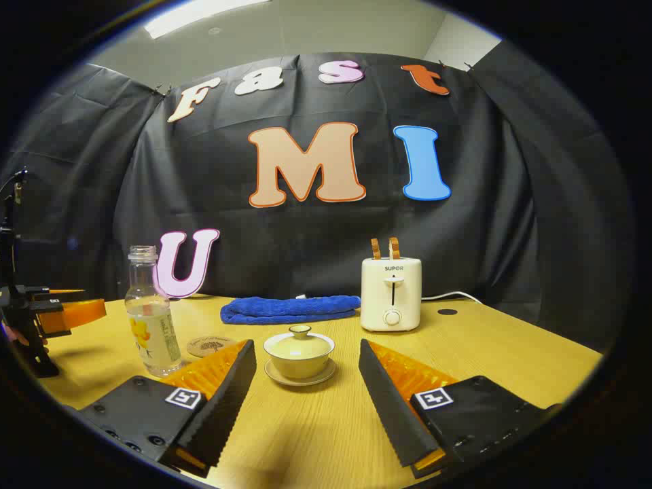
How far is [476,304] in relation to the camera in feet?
1.738

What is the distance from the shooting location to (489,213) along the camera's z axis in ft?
1.835

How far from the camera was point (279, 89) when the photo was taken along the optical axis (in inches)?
26.36

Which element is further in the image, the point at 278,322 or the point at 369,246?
the point at 369,246

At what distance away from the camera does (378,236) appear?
674 millimetres

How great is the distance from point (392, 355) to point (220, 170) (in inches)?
32.33

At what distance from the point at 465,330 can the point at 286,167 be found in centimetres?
71.9

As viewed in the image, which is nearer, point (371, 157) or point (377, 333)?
point (377, 333)

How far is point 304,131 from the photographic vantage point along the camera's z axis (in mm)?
661

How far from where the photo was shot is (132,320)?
168 millimetres

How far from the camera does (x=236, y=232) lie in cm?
71.5

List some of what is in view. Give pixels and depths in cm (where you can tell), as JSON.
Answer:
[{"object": "blue towel", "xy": [287, 309], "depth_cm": 51.3}, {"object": "table", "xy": [488, 346]}, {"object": "coaster", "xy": [210, 346], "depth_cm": 30.7}, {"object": "water bottle", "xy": [151, 316]}, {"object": "toaster", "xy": [391, 292], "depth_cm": 40.9}, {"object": "teacup", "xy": [299, 356], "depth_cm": 21.7}]

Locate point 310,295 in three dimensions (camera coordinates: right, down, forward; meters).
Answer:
(-0.051, 0.197, 0.725)

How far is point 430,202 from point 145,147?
1311mm

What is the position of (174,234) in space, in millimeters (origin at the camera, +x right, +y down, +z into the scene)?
(-617, -51, 738)

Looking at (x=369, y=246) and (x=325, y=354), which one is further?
(x=369, y=246)

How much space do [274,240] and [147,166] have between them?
79.1 cm

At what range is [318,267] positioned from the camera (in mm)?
714
